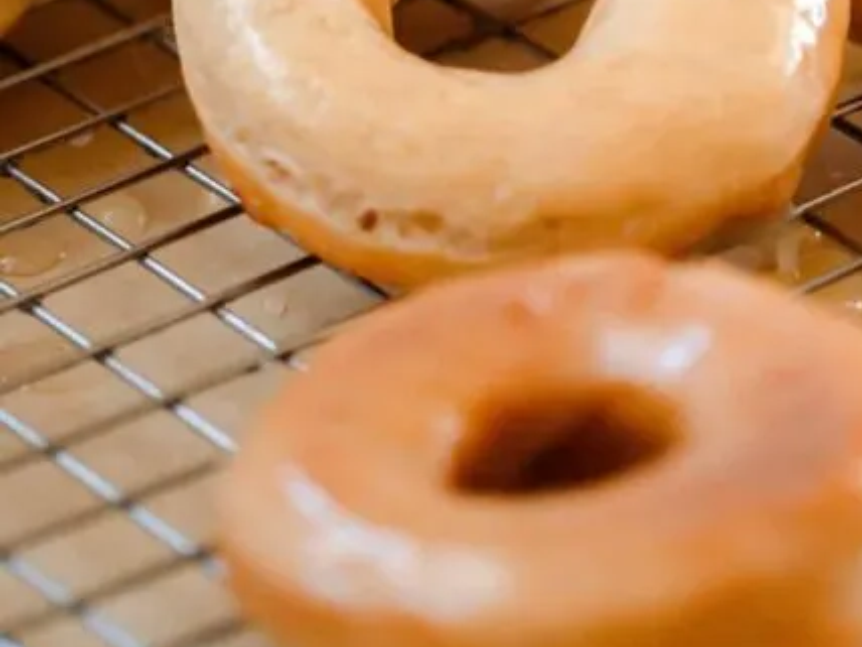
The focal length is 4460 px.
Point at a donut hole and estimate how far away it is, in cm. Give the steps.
Pixel: (564, 444)
Opposite edges: (454, 470), (677, 420)
Size in the image = sqrt((677 - 454)^2 + (470 - 420)^2) = 229 px
True size ≈ 2.7 cm
Distance = focal length * true size / size in the image = 4460 * 2.7 / 229 = 52.6 cm
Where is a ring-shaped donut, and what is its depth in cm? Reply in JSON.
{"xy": [595, 512], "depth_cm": 49.8}
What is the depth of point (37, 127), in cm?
63.3
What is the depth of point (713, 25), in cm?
58.7
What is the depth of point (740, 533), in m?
0.493
